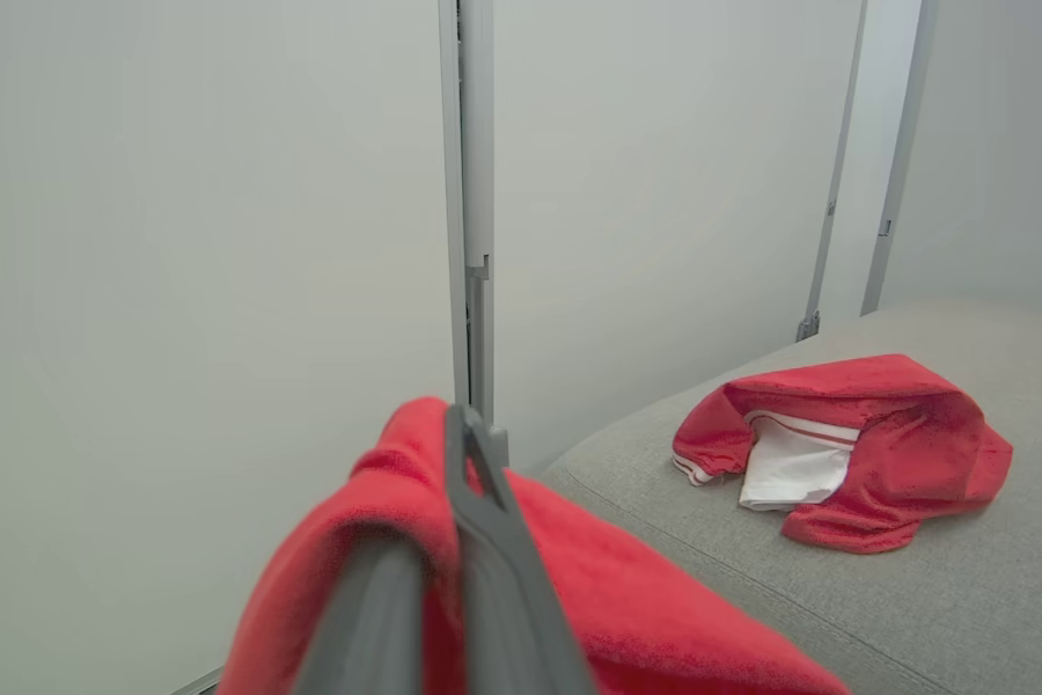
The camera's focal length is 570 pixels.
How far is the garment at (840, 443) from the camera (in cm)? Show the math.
Real size ~ 13.8 cm
Opposite edges: (827, 364), (858, 552)
Size in the image = sqrt((858 - 827)**2 + (552 - 364)**2) = 191 px
Depth = focal length * real size / size in the image = 570 * 13.8 / 191 = 41.2 cm
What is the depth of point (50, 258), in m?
0.46
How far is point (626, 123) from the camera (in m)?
0.83
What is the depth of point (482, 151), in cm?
70.0
